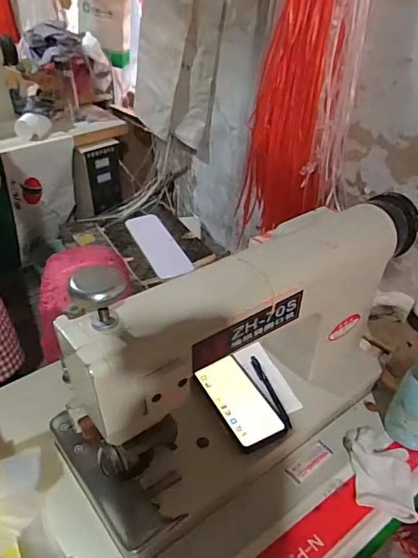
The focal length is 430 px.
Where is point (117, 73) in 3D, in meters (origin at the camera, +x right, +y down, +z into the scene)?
(-0.464, -1.016, 2.348)

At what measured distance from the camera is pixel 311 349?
2.136 feet

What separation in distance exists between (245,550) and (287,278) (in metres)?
0.383

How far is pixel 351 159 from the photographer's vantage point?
46.95 inches

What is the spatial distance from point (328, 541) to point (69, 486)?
0.360m

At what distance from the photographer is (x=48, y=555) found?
0.495 m

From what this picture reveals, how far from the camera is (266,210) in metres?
1.260

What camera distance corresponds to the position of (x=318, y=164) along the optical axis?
1153mm

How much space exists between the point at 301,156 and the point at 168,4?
72.0 cm

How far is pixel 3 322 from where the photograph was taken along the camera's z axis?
1.168m

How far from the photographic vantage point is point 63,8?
2.314 meters

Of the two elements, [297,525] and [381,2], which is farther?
[381,2]

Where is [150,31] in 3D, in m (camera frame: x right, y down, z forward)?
(-0.198, -0.806, 1.566)

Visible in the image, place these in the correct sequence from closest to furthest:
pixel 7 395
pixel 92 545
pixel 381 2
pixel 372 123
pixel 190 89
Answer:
pixel 92 545 → pixel 7 395 → pixel 381 2 → pixel 372 123 → pixel 190 89

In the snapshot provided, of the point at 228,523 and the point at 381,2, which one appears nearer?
the point at 228,523

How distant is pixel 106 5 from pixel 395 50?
1287 mm

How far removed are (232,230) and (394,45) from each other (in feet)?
2.705

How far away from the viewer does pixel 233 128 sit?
152.0 cm

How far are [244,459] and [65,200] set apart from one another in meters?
1.563

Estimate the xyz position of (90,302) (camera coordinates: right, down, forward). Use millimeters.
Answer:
(-107, 23, 388)

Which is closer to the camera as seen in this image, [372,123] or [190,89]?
[372,123]

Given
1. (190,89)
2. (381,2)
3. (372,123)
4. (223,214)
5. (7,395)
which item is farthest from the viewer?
(223,214)

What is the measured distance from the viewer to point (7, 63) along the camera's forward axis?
1680 millimetres
